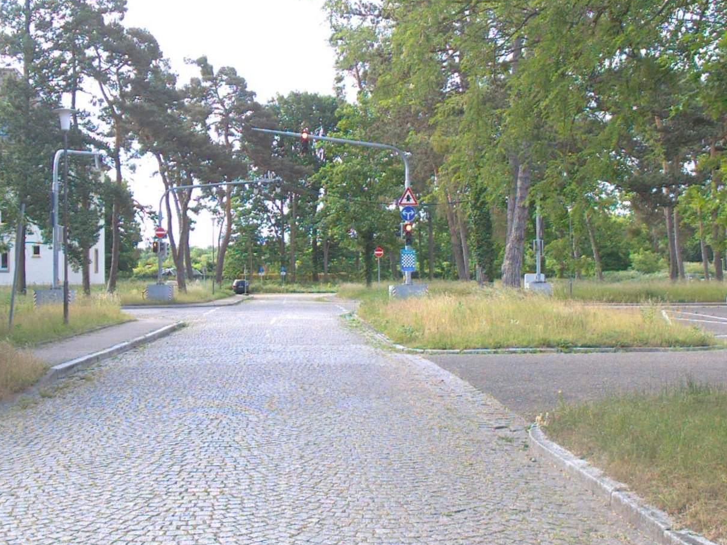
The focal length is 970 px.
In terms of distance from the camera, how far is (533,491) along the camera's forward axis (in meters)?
7.21

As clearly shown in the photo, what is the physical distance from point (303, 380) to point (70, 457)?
242 inches

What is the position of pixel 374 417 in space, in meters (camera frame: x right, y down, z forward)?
(0.12, 1.52, 10.69)

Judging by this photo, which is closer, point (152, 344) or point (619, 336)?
point (619, 336)

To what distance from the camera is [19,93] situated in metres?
51.5

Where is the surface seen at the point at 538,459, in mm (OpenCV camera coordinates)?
(1529, 1571, 8622)

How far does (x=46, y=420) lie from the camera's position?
10.7 m

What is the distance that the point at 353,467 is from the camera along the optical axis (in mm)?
7833

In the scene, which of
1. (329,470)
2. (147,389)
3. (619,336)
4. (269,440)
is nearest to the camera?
(329,470)

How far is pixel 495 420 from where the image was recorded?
10.9m

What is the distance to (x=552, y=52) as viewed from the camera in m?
8.98

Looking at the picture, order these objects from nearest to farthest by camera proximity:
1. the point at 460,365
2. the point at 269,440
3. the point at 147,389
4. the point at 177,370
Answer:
the point at 269,440 → the point at 147,389 → the point at 177,370 → the point at 460,365

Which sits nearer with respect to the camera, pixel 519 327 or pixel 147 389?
pixel 147 389

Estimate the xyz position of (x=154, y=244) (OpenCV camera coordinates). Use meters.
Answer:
(-12.15, -1.56, 56.08)

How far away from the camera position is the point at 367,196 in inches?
2753

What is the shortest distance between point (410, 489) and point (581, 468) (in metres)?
1.68

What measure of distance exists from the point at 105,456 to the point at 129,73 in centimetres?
5558

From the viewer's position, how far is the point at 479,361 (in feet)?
57.0

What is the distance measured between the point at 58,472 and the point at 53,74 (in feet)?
160

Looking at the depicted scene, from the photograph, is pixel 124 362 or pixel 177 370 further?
pixel 124 362

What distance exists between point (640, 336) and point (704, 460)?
14.5m

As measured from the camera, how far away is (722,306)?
3423 cm

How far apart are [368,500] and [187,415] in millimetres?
4378
